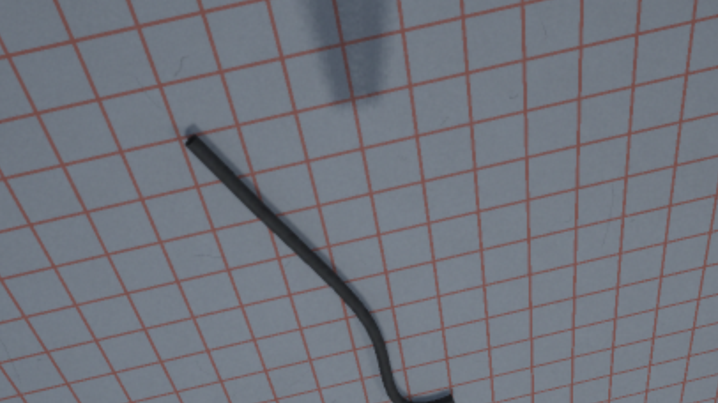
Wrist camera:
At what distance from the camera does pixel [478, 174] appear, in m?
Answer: 0.167 m.
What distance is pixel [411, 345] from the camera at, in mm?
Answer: 196 mm.
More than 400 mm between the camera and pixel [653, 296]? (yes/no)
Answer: No.
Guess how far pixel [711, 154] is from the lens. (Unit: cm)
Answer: 17.5 cm.
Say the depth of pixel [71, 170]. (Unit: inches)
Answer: 5.9 in.
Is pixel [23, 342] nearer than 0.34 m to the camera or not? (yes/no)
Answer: Yes.
